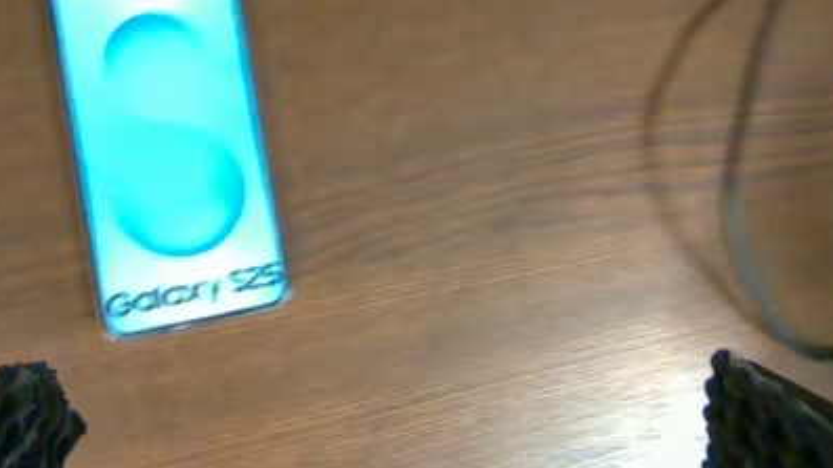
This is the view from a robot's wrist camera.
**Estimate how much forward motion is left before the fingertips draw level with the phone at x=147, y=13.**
194 mm.

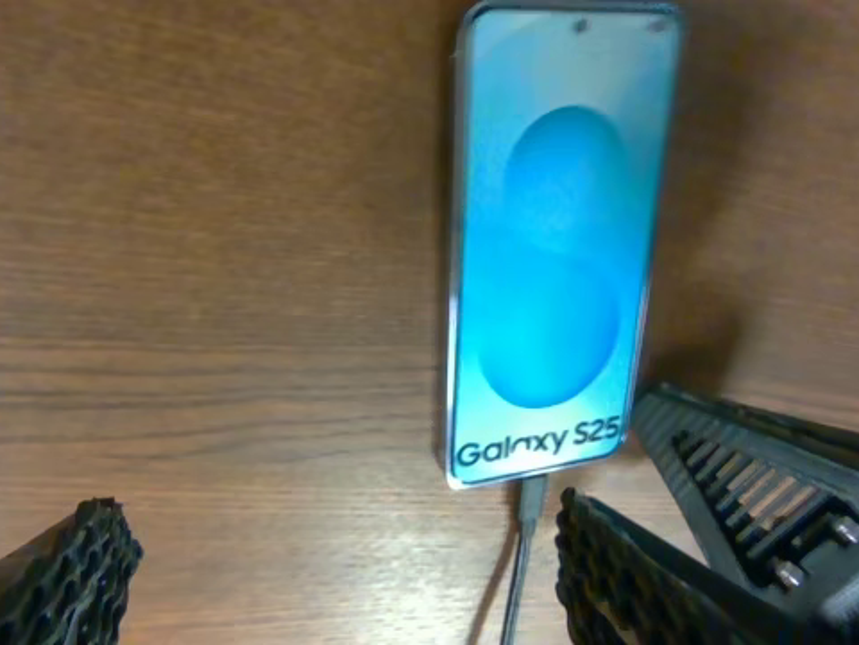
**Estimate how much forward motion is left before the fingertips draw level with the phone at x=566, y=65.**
106 mm.

